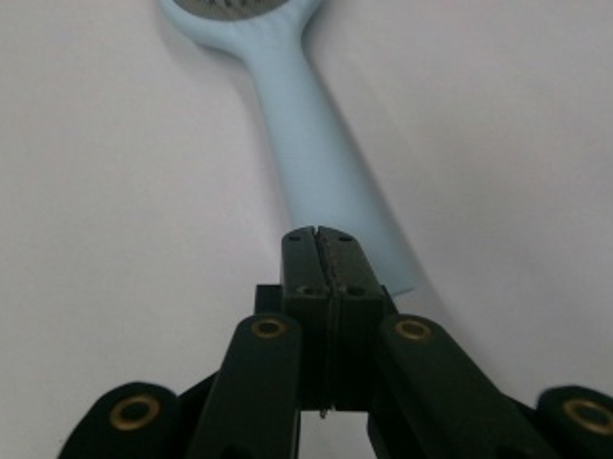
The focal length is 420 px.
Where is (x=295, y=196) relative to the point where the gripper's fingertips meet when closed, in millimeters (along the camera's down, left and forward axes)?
(-16, 3, 11)

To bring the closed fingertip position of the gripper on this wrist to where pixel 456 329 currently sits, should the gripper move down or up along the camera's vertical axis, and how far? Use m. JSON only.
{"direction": "down", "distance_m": 0.026}

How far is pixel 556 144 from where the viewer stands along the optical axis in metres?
0.150

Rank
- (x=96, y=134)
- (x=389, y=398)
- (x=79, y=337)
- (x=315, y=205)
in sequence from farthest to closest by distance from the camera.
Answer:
(x=96, y=134), (x=79, y=337), (x=315, y=205), (x=389, y=398)

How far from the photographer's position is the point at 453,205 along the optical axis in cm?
14.7

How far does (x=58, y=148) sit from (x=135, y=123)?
0.113 feet

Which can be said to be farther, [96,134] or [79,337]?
[96,134]

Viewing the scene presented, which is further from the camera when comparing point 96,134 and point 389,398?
point 96,134

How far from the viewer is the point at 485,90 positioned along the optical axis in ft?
0.517

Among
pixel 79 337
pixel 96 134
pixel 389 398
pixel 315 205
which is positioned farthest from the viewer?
pixel 96 134

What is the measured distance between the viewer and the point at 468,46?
16.3 cm

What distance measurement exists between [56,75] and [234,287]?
12.6 cm

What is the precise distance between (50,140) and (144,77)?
0.048 metres

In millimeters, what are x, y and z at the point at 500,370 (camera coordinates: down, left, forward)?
(43, -59, 132)

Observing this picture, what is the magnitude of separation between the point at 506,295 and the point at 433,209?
3.6cm

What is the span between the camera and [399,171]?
0.152 metres

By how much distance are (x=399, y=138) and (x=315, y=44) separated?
53 millimetres

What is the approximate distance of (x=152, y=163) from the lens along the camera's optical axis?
160 mm

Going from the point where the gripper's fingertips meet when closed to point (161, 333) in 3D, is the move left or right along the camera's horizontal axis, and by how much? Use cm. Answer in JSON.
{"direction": "left", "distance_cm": 5.1}

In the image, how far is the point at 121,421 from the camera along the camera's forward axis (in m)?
0.051

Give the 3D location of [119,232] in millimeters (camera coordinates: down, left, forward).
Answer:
(1, 71, 153)

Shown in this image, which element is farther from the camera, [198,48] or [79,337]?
[198,48]

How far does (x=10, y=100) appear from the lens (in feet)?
0.566

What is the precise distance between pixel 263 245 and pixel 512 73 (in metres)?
0.111

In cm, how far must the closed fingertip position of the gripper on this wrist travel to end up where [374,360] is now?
4.3

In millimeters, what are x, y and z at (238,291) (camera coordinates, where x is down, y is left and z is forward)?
(22, 24, 145)

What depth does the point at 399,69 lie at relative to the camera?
0.162 metres
